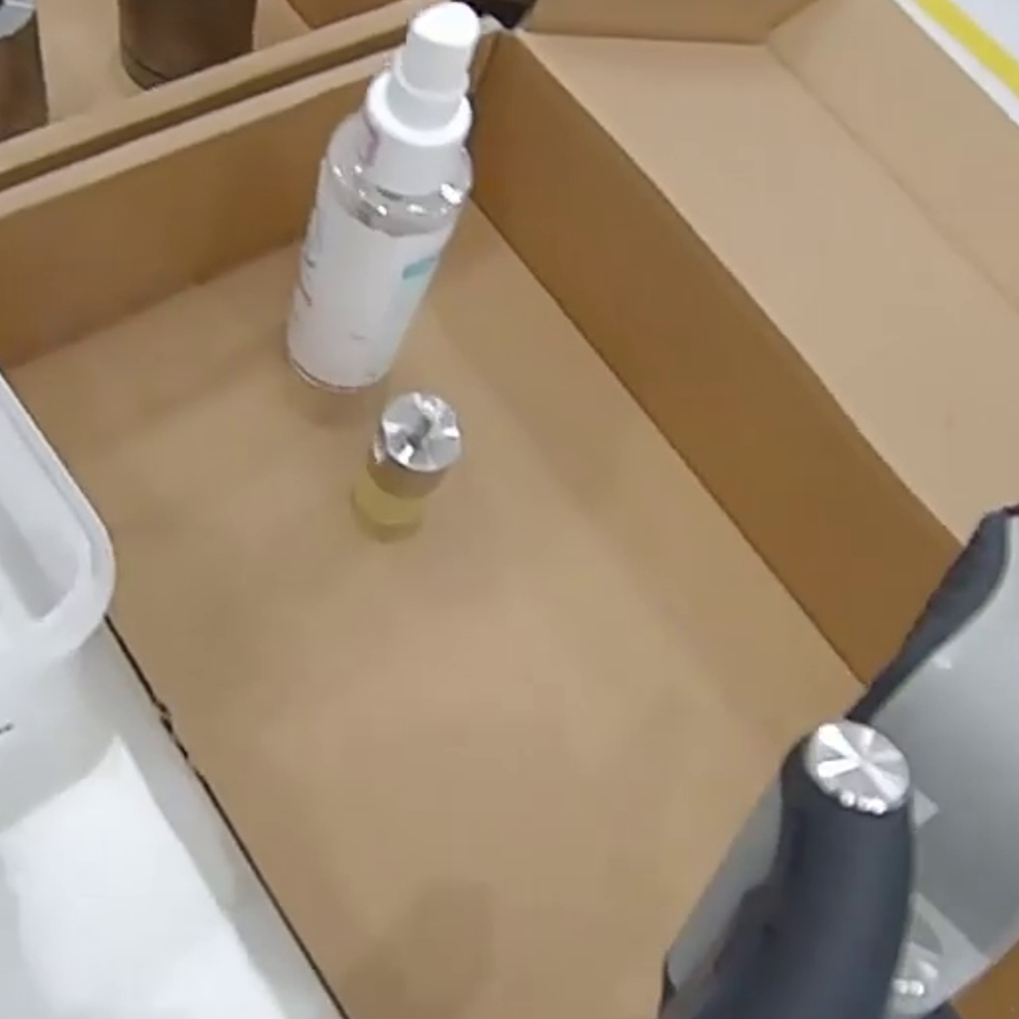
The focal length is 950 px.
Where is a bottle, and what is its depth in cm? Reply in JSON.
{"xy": [377, 215], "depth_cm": 25.3}
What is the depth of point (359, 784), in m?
0.283
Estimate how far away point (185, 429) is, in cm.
31.9
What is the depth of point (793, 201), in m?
0.362
